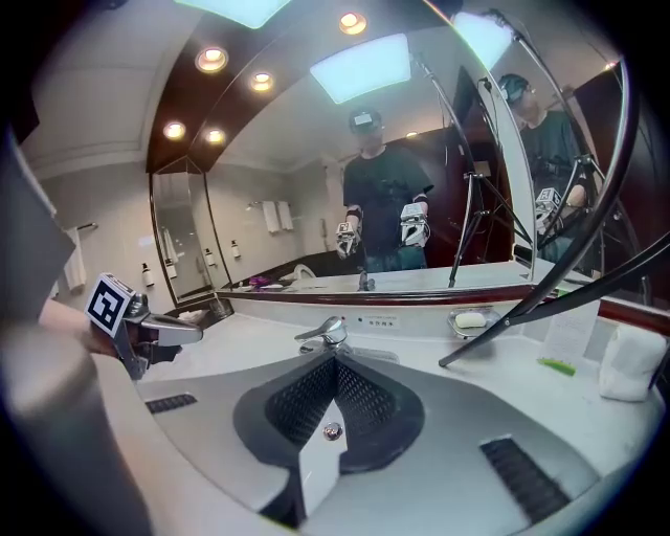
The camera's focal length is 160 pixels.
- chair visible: no
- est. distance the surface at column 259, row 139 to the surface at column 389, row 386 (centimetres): 198.9
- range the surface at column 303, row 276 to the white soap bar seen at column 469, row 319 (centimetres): 166.0
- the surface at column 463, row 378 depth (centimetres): 21.4
